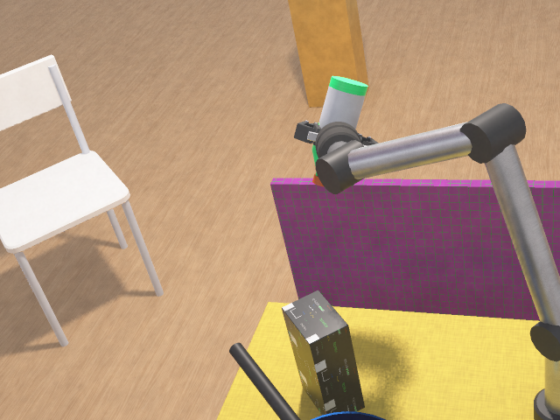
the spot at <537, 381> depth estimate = 1.15 metres
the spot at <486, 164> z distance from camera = 0.92 metres
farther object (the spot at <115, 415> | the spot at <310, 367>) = the spot at <115, 415>
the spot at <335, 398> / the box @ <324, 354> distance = 0.09 metres
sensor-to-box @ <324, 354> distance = 1.08 metres
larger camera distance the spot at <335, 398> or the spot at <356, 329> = the spot at <356, 329>
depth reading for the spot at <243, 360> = 1.11 metres
